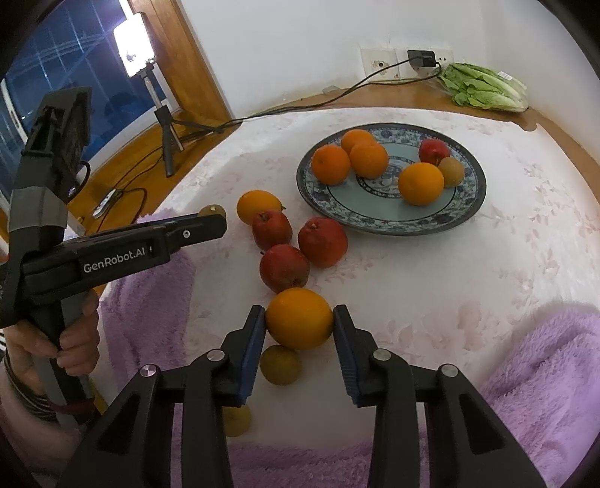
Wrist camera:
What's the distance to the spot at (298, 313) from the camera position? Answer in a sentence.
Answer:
The scene depth at the spot at (298, 313) is 10.7 cm.
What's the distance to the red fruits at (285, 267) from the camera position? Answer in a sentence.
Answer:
The scene depth at the red fruits at (285, 267) is 13.8 cm.
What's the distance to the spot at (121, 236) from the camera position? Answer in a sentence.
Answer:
The scene depth at the spot at (121, 236) is 8.2 cm.
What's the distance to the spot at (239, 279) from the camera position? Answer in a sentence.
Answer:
The scene depth at the spot at (239, 279) is 17.5 cm.
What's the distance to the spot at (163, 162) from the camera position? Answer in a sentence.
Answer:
The scene depth at the spot at (163, 162) is 46.4 cm.
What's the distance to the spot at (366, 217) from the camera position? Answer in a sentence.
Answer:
The scene depth at the spot at (366, 217) is 17.1 cm.
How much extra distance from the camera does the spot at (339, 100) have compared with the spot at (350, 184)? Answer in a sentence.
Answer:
Depth-wise, the spot at (339, 100) exceeds the spot at (350, 184) by 18.7 cm.
